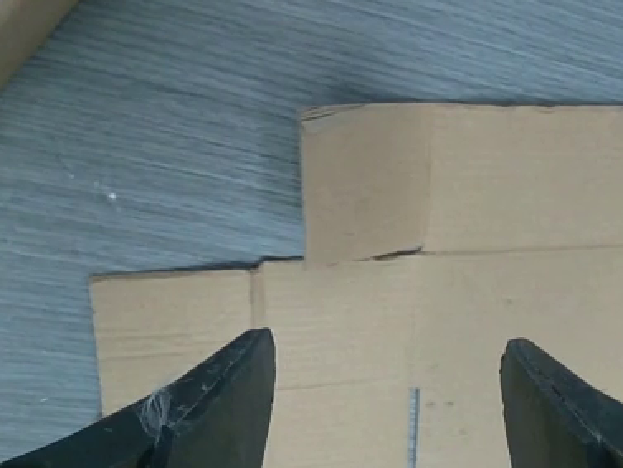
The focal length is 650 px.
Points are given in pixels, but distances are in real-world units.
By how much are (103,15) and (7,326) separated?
11.6cm

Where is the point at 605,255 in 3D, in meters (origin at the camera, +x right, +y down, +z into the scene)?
(0.129, 0.009, 0.270)

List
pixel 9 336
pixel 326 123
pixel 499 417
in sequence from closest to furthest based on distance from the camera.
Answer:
pixel 326 123
pixel 9 336
pixel 499 417

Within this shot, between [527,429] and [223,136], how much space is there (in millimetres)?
161

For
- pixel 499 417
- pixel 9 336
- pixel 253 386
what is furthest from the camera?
pixel 499 417

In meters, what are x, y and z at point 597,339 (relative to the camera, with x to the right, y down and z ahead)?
(0.130, 0.048, 0.279)

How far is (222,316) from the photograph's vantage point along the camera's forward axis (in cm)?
25.5

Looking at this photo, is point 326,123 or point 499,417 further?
point 499,417

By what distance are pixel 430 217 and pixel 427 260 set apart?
0.018 meters

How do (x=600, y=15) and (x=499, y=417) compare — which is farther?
(x=499, y=417)

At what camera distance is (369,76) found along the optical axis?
24.1cm

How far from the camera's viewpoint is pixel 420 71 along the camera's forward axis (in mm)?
242

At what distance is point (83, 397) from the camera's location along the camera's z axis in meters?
0.257

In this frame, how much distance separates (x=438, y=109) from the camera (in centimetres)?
24.5

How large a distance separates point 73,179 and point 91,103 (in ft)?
0.089

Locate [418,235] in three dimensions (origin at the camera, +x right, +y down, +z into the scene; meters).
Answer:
(0.044, 0.001, 0.257)

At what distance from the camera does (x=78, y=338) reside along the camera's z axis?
251 mm

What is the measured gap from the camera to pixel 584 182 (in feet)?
0.852

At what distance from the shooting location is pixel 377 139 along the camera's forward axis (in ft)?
0.805

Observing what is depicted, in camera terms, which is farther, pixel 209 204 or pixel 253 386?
pixel 209 204

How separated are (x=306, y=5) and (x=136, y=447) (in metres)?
0.184

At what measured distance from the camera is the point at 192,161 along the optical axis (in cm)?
24.1
